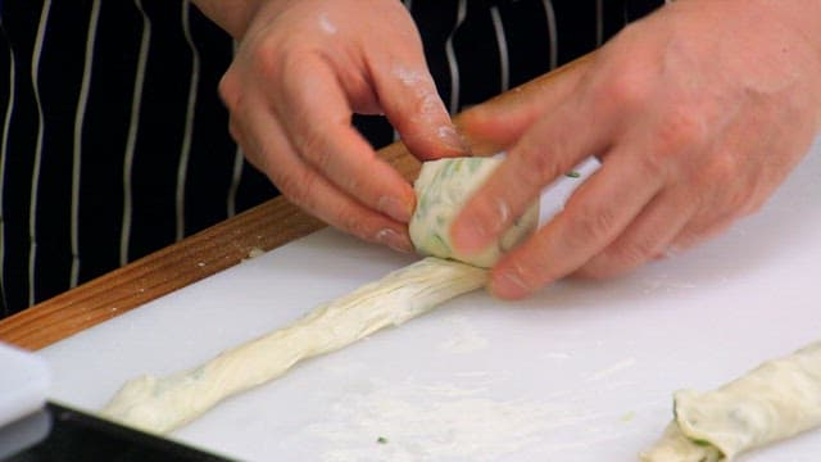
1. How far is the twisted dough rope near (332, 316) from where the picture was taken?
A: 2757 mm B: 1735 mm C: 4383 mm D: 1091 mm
D
